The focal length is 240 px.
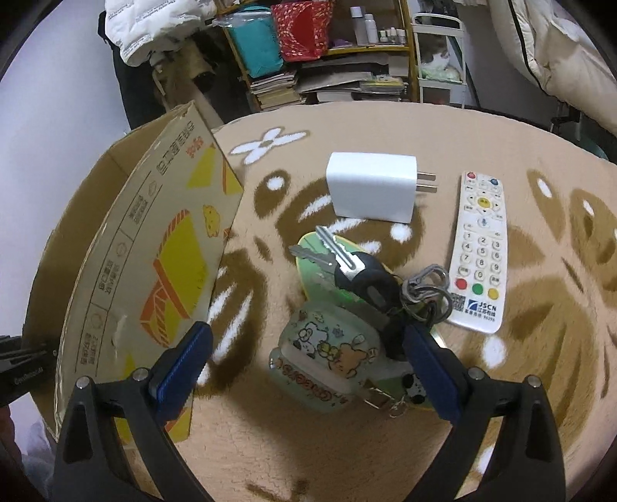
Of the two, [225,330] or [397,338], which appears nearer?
[397,338]

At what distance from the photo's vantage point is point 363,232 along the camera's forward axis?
0.593 feet

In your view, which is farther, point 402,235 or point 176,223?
point 402,235

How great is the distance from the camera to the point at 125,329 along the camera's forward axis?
9.6 cm

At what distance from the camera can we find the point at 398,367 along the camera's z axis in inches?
4.78

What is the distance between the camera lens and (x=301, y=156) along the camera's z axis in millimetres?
245

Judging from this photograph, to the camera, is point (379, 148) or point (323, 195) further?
point (379, 148)

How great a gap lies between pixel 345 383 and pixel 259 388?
0.06 m

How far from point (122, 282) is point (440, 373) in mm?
151

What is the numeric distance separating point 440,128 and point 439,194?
13.0 centimetres

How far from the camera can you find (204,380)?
5.74 inches

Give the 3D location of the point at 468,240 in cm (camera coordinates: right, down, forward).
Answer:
(10.9, -1.1, 13.6)

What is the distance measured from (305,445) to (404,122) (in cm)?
34.2

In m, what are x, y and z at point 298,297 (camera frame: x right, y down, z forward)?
(-0.007, 0.028, 0.165)

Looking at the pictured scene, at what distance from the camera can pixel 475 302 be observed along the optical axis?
0.11m

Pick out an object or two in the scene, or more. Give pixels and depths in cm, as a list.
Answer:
- long white numbered remote control (479, 251): 12.7 cm
- white rectangular charger (372, 187): 15.2 cm

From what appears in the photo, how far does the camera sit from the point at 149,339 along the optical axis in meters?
0.11

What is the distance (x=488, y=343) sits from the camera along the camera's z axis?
0.11 m
